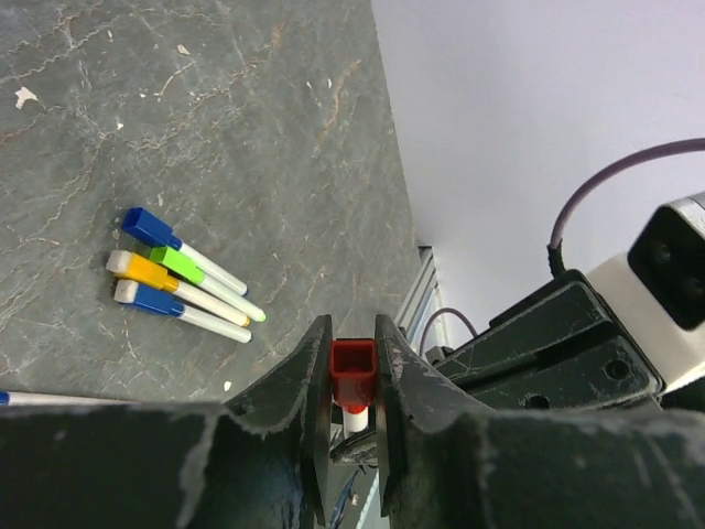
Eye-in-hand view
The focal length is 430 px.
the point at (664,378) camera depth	17.2 cm.
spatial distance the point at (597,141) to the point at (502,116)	13.5 cm.
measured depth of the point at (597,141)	59.9 cm.
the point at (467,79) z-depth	61.9 cm.
